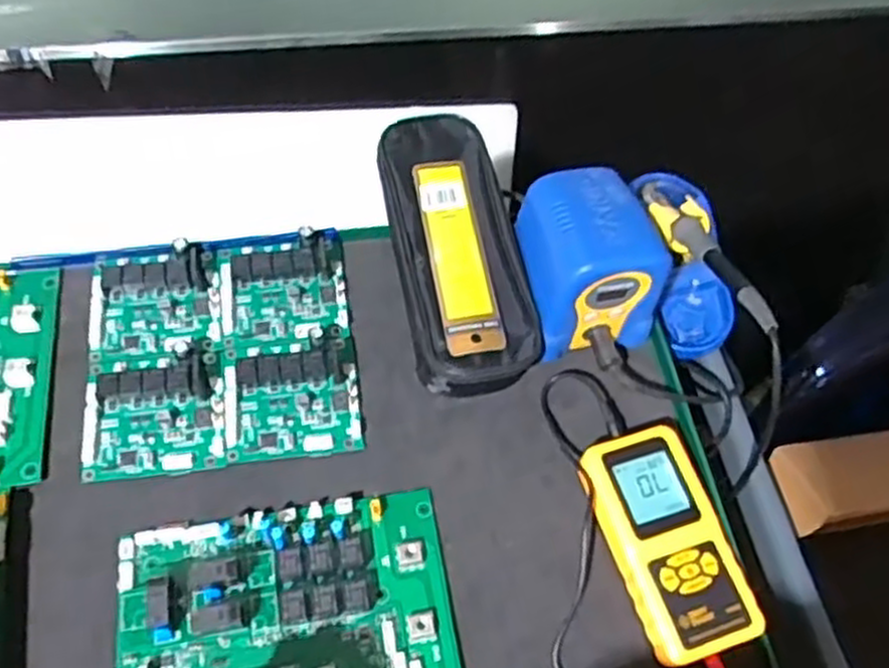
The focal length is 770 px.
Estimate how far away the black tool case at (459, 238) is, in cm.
59.9
